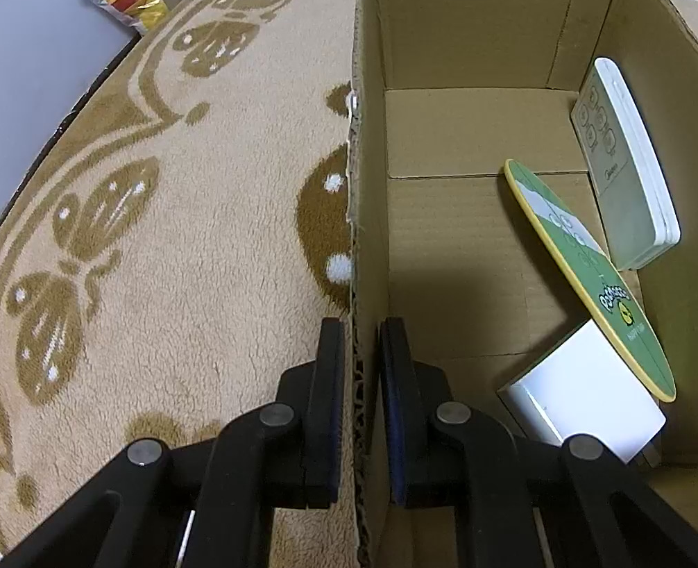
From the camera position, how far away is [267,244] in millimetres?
235

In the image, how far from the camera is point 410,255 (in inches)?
8.28

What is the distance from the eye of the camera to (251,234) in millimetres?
240

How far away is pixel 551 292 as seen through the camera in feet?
0.63

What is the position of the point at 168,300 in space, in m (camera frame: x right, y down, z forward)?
(-0.104, 0.012, 0.233)

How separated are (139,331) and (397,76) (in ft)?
0.71

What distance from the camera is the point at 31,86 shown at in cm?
77.5

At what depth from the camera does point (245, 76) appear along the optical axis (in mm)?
304

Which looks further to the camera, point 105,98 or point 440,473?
point 105,98

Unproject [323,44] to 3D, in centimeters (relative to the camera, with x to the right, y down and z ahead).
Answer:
(-2.1, -18.9, 30.2)

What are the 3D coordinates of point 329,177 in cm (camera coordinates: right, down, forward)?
(-1.2, -6.2, 24.6)

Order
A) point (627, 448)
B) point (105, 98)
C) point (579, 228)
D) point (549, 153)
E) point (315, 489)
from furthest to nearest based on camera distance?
point (105, 98)
point (549, 153)
point (579, 228)
point (627, 448)
point (315, 489)

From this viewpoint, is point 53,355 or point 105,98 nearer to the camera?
point 53,355

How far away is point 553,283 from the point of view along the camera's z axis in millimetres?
193

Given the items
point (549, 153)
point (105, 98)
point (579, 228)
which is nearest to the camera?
point (579, 228)

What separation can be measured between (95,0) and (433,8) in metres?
1.06

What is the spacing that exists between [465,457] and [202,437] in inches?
6.46

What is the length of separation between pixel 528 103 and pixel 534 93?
1.1 cm

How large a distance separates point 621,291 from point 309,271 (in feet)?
0.51

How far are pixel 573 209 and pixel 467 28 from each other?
11.5 cm

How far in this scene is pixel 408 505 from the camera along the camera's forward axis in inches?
2.81

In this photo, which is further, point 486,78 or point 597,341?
point 486,78

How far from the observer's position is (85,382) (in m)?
0.22
